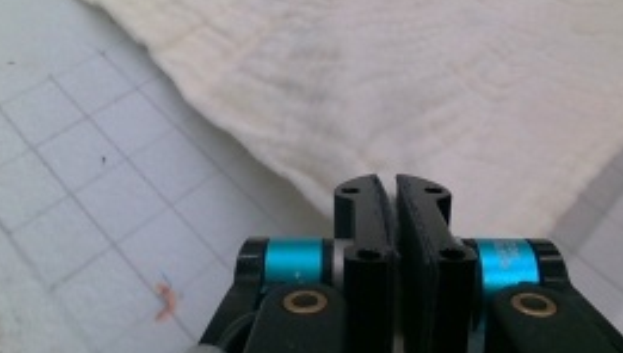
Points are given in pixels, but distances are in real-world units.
From pixel x=523, y=189 to pixel x=507, y=230 it is 19 mm.
Pixel x=574, y=201 lies at a distance from pixel x=99, y=115 of about 161 mm.
The vector from pixel x=118, y=349 to pixel x=192, y=163 has a length of 61 mm.
